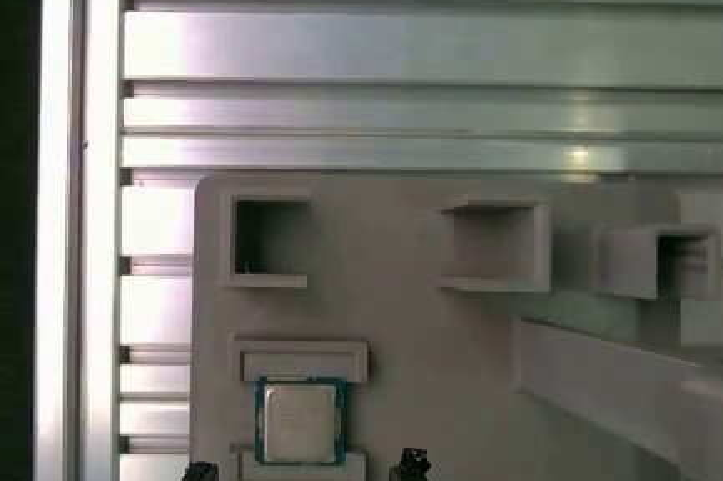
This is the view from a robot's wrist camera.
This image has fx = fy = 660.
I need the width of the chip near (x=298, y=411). My estimate is 3.6 cm.
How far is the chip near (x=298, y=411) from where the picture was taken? Maybe 27.7 cm.
